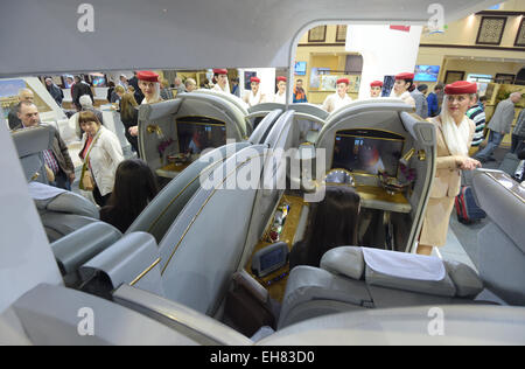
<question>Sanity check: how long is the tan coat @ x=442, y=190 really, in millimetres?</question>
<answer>1008 mm</answer>
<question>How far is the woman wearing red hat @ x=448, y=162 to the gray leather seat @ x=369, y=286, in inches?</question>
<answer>60.9 in</answer>
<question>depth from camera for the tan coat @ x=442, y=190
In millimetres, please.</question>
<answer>2349 mm</answer>
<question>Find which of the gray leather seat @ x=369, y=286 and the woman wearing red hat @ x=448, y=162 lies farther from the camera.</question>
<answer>the woman wearing red hat</answer>
